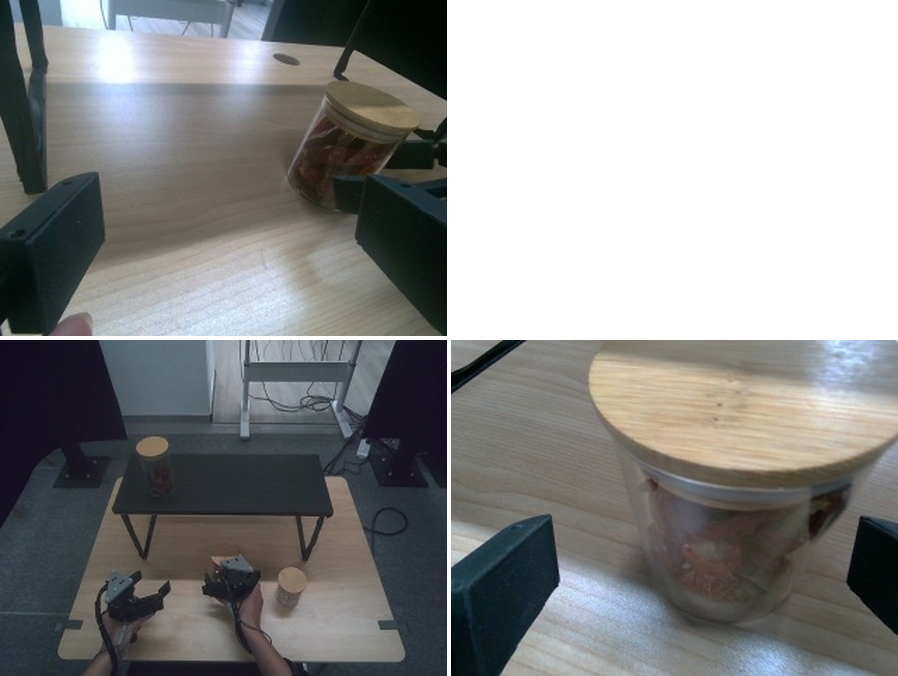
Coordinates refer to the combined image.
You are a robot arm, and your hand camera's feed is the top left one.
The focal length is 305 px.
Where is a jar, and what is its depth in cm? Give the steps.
Position in the image: (350, 149)
Opposite edges: (308, 129), (384, 164)
Size in pixels = √((384 − 308)² + (164 − 129)²) = 84 px
Real size ≈ 4.6 cm
Depth = focal length × real size / size in pixels = 305 × 4.6 / 84 = 16.7 cm
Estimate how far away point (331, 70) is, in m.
0.402
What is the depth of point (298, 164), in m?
0.195
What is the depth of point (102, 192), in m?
0.167
